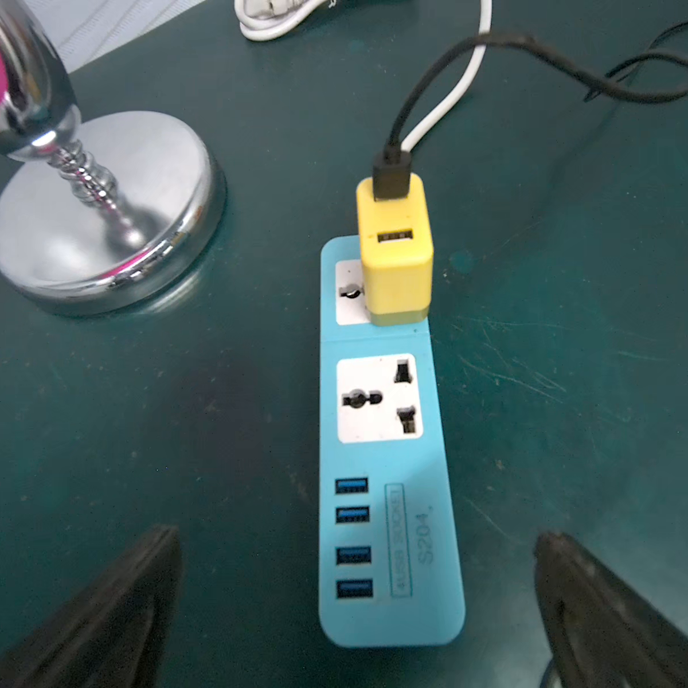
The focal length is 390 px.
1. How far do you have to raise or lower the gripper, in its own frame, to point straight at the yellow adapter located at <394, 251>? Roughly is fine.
up by 5 centimeters
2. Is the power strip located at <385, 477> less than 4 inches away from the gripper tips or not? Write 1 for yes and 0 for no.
1
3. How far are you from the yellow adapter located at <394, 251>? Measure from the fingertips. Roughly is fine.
9 centimeters
